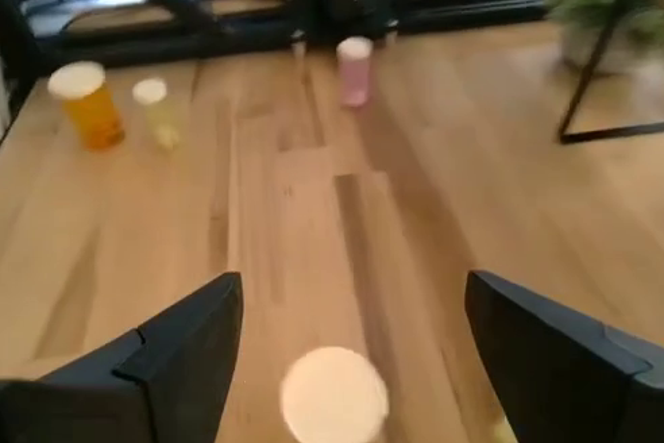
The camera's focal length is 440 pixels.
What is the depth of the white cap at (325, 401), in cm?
18.9
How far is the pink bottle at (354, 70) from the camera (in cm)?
40.2
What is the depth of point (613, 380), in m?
0.061
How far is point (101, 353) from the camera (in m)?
0.065
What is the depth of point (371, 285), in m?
0.298
